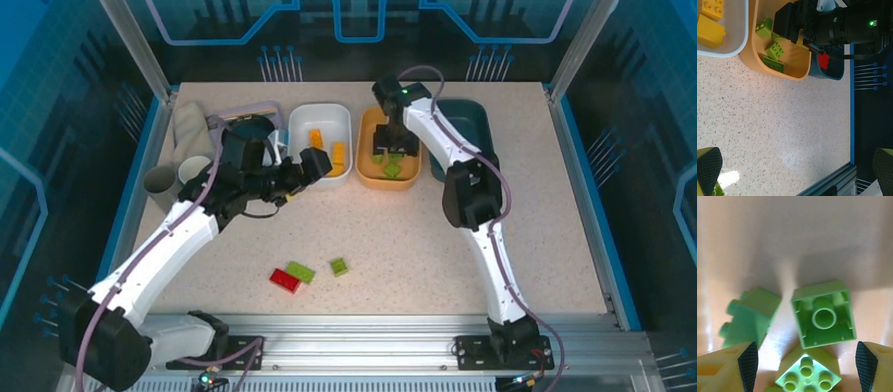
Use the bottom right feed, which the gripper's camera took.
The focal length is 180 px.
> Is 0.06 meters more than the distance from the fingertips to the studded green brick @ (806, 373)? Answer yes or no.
Yes.
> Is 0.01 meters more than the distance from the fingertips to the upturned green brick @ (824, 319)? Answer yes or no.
No.
